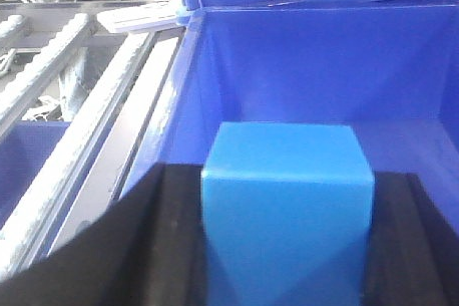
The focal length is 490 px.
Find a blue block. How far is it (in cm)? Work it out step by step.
Location: (289, 210)
Edges: (205, 225), (370, 222)
Apparent span = sqrt((370 - 205)**2 + (225 - 222)**2) = 165 px
Real span ~ 3.3 cm
Depth = focal length * real span / apparent span = 490 * 3.3 / 165 = 9.8 cm
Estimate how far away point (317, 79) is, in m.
0.665
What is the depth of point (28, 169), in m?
1.050
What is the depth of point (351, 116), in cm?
69.1
